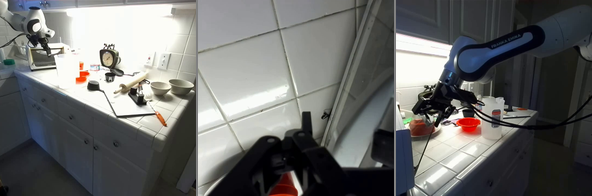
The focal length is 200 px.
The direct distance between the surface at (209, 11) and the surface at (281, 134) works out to 9 inches.
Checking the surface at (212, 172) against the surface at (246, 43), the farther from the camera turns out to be the surface at (212, 172).
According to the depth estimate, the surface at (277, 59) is 11 inches from the camera.
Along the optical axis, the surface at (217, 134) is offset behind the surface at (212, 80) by 2 inches.
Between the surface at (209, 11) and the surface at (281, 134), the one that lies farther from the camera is the surface at (281, 134).
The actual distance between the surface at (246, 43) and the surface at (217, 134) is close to 6 inches.
